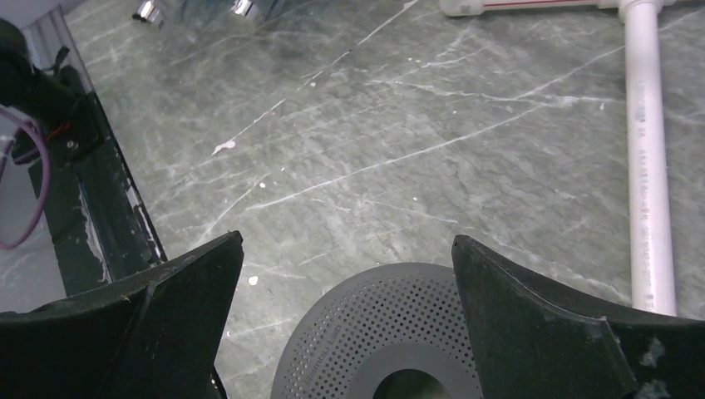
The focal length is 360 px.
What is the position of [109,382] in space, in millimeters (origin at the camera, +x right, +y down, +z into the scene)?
(-51, 38, 73)

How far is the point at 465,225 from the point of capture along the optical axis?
0.34 metres

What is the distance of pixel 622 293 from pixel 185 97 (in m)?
0.54

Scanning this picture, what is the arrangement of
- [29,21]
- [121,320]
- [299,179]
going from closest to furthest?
[121,320] → [299,179] → [29,21]

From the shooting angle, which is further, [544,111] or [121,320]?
[544,111]

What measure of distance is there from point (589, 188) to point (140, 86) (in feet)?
1.94

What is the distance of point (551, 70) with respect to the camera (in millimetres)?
376

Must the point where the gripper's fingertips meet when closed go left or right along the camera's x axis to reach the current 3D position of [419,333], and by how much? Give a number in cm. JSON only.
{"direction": "right", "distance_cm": 4.7}

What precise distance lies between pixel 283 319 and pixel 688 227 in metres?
0.36

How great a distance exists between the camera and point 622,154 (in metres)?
0.33

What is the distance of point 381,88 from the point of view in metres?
0.42

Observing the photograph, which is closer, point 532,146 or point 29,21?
point 532,146

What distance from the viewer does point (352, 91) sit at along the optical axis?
42.9 cm

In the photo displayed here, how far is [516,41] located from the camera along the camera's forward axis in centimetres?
40.1

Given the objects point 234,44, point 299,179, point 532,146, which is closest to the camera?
point 532,146

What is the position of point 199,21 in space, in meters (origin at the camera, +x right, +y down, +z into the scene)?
(-0.249, -0.275, 0.556)

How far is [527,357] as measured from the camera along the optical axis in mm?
81

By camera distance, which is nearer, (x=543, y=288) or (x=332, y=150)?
(x=543, y=288)

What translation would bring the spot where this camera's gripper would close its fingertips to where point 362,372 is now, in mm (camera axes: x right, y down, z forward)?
(8, 101, 97)

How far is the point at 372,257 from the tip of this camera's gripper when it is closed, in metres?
0.20

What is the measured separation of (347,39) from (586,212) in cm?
33.9

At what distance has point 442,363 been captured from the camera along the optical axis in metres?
0.24

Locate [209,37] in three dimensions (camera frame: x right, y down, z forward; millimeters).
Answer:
(-222, -239, 534)

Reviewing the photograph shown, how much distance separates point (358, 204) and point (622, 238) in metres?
0.23

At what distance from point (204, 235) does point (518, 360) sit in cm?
37.8

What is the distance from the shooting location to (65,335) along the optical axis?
0.203ft

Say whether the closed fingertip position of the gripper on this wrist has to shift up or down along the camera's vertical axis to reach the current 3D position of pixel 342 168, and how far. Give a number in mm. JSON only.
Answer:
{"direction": "up", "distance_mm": 51}
